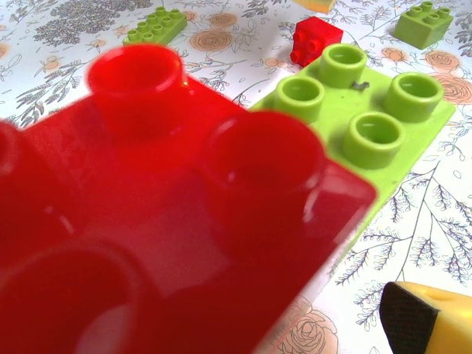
Q: Seen from the camera, to align the gripper with the green brick near (422, 26), should I move the green brick near (422, 26) left or right?
A: left
Q: Would the test x < width / 2 evaluate to true for the red block near (315, 34)?
A: no
Q: Going to the red block near (315, 34) and then back again, does the gripper move rightward first, in the camera's view?
A: yes
Q: After flipping this image so top swaps with bottom, is the green brick near (422, 26) on the left or right?
A: right
